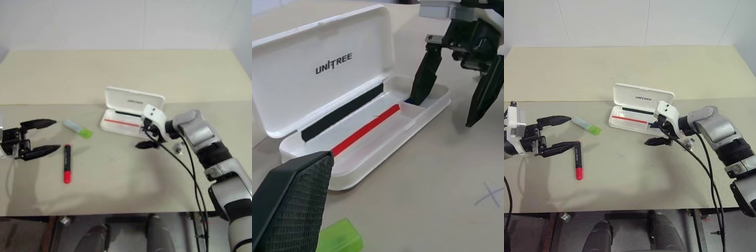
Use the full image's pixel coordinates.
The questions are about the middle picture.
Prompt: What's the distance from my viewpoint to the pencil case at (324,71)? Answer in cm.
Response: The depth is 32.6 centimetres.

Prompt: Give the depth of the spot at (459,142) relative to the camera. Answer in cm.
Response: I'd estimate 31.7 centimetres.

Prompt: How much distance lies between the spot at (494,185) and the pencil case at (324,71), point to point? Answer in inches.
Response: Roughly 7.8 inches.

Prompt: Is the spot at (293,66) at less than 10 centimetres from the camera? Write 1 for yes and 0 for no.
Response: 0

